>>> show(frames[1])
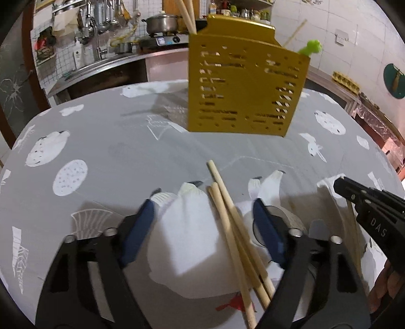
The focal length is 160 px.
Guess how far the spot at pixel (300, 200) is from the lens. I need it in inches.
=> 5.6
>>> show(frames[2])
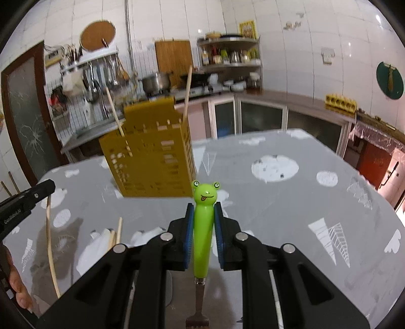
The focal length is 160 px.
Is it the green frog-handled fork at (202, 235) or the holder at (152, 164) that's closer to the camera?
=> green frog-handled fork
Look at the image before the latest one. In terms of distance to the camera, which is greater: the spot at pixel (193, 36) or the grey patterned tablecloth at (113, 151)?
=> grey patterned tablecloth at (113, 151)
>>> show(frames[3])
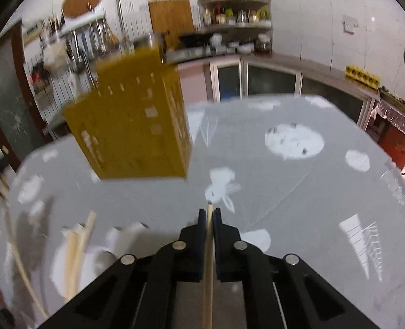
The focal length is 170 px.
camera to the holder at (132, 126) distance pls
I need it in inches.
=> 6.7
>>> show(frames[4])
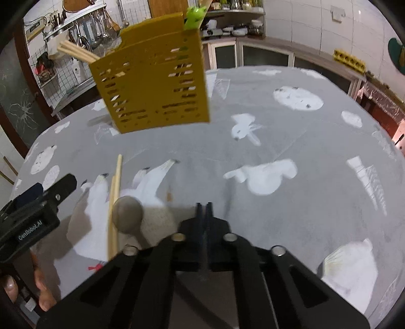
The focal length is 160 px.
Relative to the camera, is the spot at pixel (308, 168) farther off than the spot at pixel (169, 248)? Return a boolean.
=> True
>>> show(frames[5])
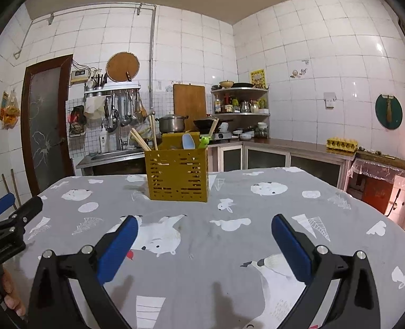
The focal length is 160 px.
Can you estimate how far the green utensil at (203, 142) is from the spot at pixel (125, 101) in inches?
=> 57.1
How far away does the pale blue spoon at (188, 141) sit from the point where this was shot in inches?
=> 17.1
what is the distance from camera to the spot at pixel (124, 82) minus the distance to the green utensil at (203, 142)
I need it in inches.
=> 40.6
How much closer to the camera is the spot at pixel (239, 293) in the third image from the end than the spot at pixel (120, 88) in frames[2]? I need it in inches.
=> 42.4
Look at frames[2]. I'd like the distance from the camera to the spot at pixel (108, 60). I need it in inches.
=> 38.9
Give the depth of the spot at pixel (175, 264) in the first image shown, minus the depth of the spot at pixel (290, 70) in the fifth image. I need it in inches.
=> -54.3
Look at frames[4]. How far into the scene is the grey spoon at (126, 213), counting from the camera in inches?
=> 5.3
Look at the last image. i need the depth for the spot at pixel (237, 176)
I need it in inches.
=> 21.4
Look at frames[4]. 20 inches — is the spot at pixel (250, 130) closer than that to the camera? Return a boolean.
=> True
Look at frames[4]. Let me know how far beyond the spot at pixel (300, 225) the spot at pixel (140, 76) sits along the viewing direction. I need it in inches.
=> 1.9
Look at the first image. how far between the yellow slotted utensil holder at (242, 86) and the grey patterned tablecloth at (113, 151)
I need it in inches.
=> 7.0
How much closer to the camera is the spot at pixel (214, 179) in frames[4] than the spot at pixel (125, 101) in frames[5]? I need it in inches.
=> 50.3
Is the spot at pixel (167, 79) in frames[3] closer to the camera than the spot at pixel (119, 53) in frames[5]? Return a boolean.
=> True
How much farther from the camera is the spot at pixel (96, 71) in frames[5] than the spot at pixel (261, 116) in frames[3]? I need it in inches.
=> 34.5
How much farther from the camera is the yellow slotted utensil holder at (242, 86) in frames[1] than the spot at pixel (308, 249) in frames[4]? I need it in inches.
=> 2.7
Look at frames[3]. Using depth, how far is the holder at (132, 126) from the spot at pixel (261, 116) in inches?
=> 9.4
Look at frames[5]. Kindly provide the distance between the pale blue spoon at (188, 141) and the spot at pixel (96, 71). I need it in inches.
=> 60.5
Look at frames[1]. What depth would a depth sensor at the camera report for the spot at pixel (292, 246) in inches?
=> 2.5
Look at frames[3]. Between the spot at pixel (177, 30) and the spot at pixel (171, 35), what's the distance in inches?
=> 3.5
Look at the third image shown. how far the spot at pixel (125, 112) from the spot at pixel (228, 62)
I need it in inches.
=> 49.6
